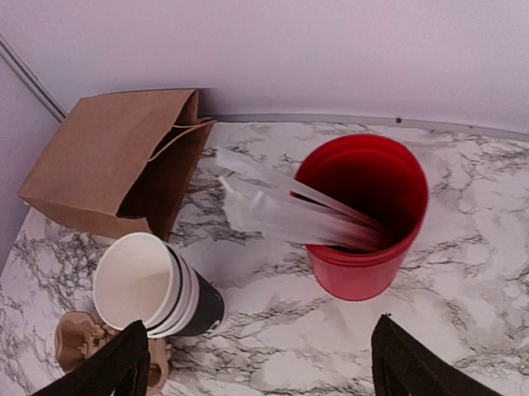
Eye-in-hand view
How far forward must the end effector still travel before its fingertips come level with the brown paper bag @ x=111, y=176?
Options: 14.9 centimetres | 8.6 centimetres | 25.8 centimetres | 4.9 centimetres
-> 25.8 centimetres
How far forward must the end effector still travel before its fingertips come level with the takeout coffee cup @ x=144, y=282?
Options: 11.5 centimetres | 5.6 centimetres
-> 11.5 centimetres
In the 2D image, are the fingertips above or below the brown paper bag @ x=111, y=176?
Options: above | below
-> below
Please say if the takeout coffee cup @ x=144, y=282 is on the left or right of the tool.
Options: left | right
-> left
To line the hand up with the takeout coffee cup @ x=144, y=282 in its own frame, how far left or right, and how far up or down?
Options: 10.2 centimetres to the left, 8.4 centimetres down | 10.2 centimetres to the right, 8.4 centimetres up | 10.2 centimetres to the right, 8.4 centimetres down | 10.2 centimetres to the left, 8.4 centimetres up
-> 10.2 centimetres to the left, 8.4 centimetres down
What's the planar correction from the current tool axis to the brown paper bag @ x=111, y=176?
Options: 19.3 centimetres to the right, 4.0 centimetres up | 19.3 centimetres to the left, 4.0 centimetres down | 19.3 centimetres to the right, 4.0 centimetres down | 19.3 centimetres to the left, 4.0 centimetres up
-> 19.3 centimetres to the left, 4.0 centimetres down
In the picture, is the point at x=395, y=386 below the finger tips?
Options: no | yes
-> yes
